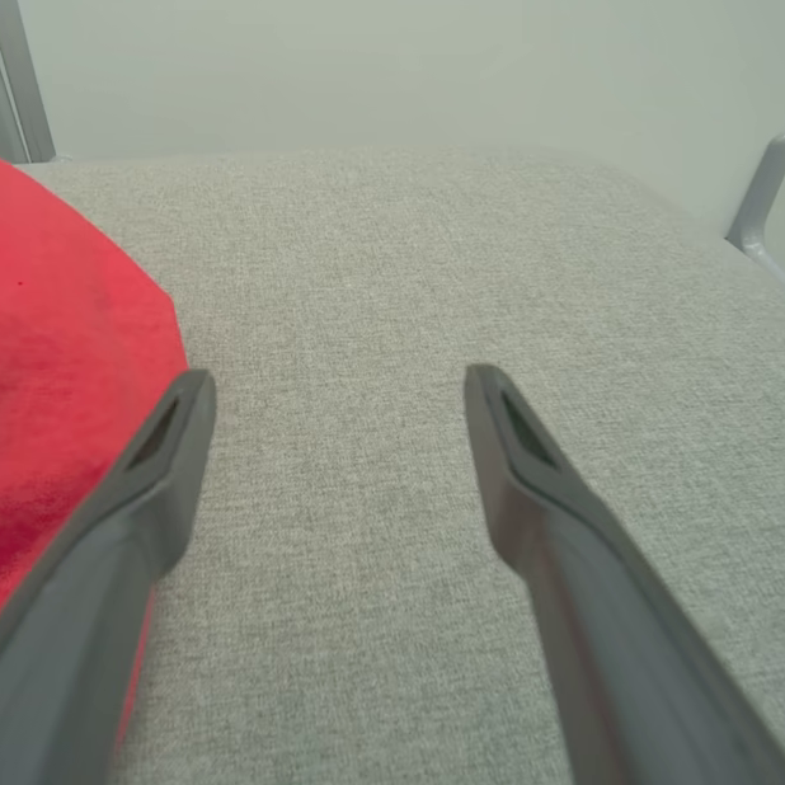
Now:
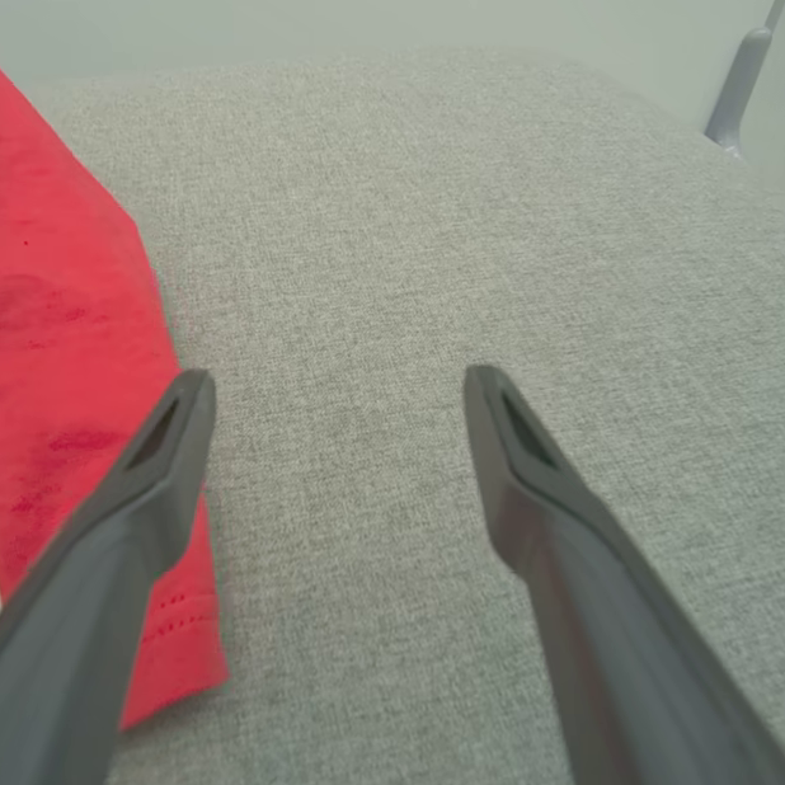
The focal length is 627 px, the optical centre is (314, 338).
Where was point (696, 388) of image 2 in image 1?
[717, 489]
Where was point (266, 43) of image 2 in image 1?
[314, 127]
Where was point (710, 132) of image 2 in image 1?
[734, 235]
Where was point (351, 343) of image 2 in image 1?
[399, 426]
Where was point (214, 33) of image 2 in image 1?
[266, 115]
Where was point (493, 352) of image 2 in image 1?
hidden
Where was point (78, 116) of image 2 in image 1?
[151, 195]
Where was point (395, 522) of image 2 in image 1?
[438, 597]
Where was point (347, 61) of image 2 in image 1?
[395, 156]
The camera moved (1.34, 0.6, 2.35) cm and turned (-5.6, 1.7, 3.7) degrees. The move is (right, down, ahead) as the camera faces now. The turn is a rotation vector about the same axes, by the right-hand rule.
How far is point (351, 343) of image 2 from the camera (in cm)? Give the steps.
In image 1: (399, 426)
Lens distortion: small
With the camera's turn undone = (399, 426) rotated by (5.6, -1.7, -3.7) degrees = (383, 359)
Shift in x = 383 - 351 = 32 px
Pixels from centre = 383 - 314 = 69 px
Depth = (focal length * move right - pixels from centre * move ahead) / shift = (627 * 1.34 - 69 * 2.35) / 32 = (840.18 - 162.15) / 32 = 678.03 / 32 = 21.2 cm
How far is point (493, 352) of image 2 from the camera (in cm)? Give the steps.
In image 1: hidden, so can't triangulate
Estimated depth ~ 20.7 cm
